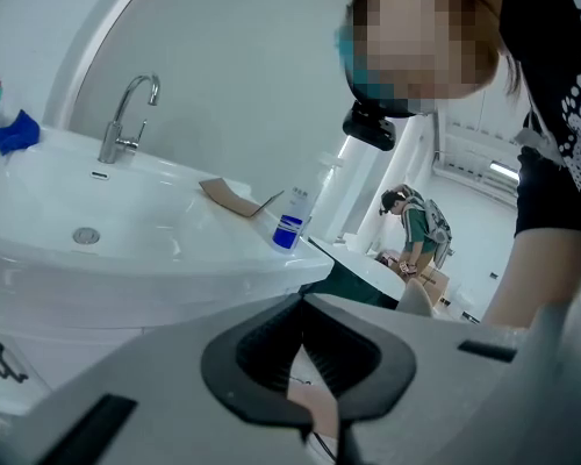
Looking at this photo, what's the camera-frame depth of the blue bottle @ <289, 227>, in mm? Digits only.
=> 391
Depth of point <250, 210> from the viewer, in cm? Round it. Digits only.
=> 54
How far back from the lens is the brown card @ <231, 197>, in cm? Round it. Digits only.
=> 58
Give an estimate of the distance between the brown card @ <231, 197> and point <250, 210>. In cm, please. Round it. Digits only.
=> 10
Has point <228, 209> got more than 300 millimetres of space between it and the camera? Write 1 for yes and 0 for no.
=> 1
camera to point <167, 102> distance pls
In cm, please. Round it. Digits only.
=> 50
